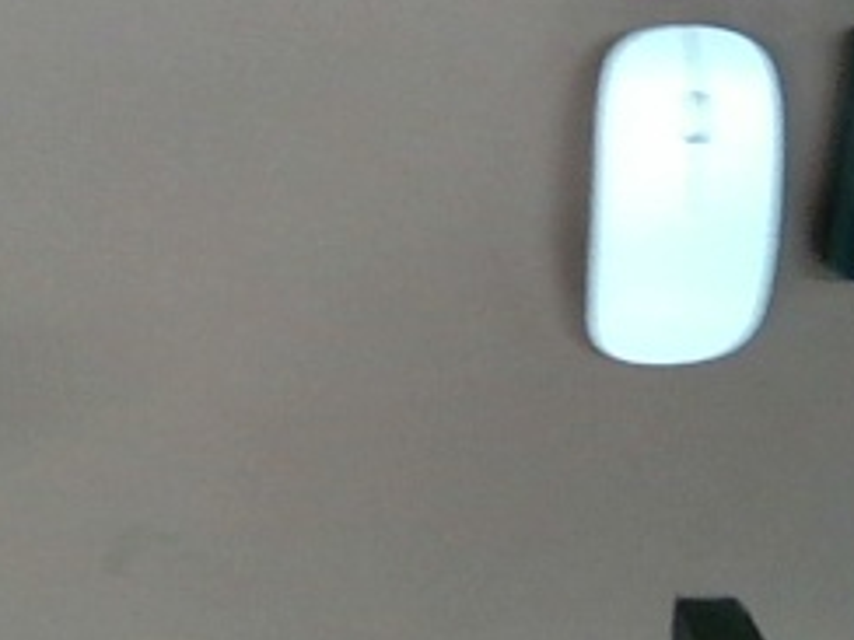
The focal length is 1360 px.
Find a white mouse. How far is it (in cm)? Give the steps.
Position in the image: (684, 215)
Opposite edges: (679, 360), (693, 25)
Span in the image = √((693 - 679)² + (360 - 25)²) = 335 px
True span ≈ 10.7 cm
Depth = focal length · true span / span in the image = 1360 · 10.7 / 335 = 43.4 cm
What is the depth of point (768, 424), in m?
0.468
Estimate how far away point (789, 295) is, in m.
0.458
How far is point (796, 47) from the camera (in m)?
0.439
